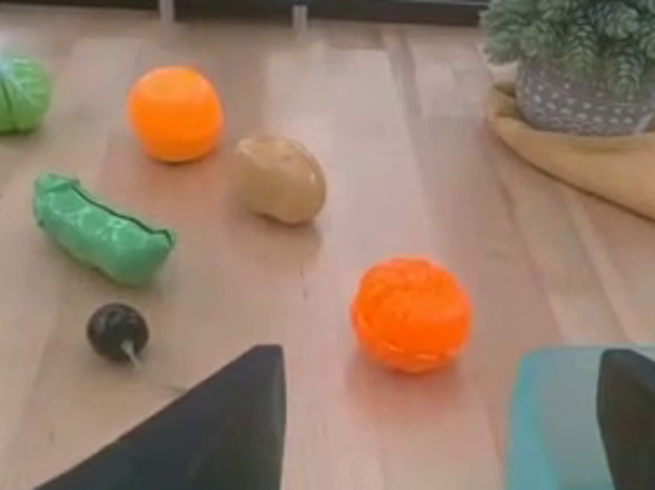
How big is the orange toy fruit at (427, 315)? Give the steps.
Actual size ≈ 5.0 cm
Edges: (353, 315), (470, 315)
Apparent size = 470 - 353 = 117 px
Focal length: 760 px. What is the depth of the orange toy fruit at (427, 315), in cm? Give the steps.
Distance from the camera = focal length * actual size / apparent size = 760 * 5.0 / 117 = 32.5 cm
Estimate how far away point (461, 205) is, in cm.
44.6
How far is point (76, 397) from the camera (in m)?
0.31
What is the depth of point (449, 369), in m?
0.34
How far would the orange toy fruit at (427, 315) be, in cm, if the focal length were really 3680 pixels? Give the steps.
Distance from the camera = focal length * actual size / apparent size = 3680 * 5.0 / 117 = 157.3 cm
